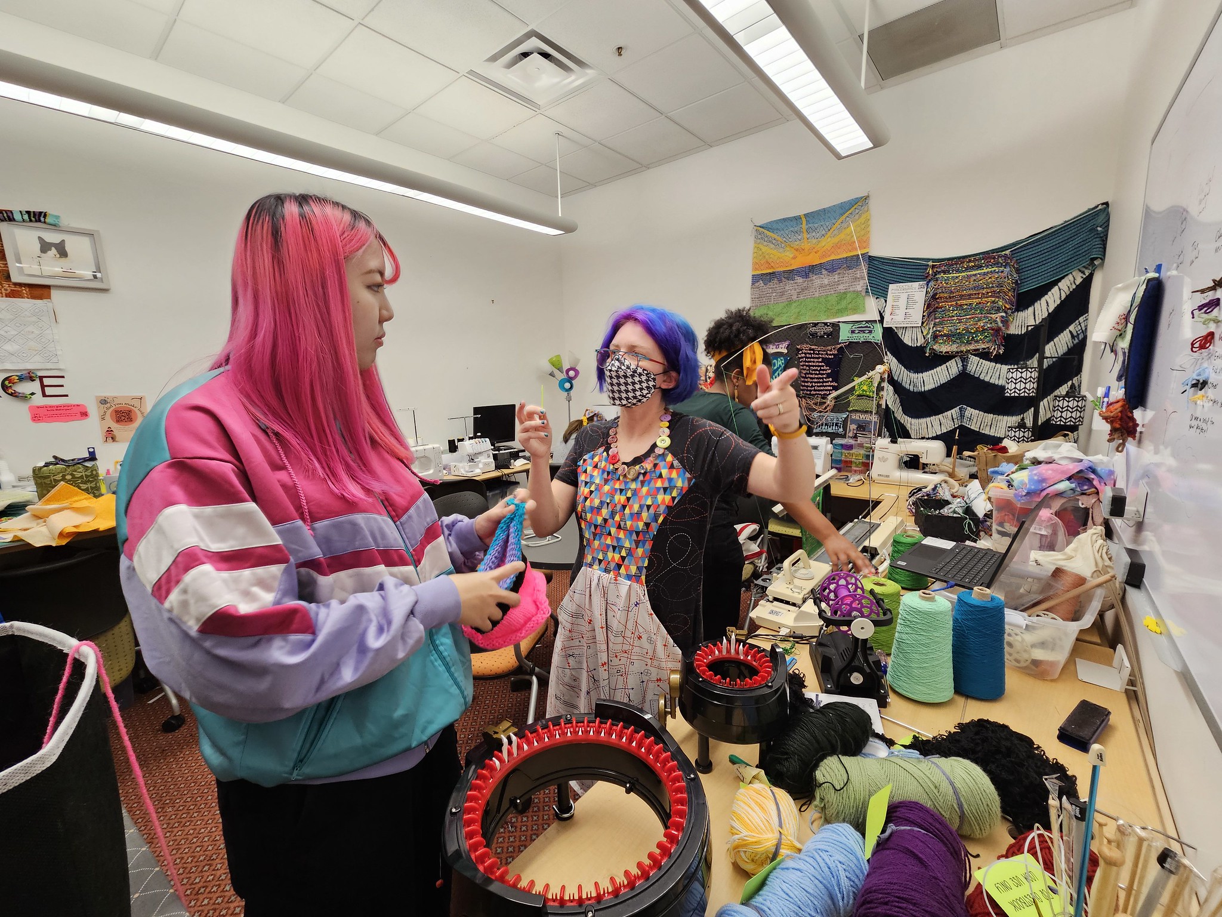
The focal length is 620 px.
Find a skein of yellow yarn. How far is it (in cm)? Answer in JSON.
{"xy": [761, 827], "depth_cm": 67.7}
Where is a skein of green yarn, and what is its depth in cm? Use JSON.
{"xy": [908, 785], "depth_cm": 70.7}
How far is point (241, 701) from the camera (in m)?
0.571
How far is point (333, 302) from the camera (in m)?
0.698
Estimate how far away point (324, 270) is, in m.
0.692
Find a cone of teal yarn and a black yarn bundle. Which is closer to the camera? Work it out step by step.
Cone of teal yarn: pixel (979, 645), depth ≈ 94.5 cm
Black yarn bundle: pixel (1003, 767), depth ≈ 74.6 cm
Comparison: 74.6 < 94.5
Closer to the camera: black yarn bundle
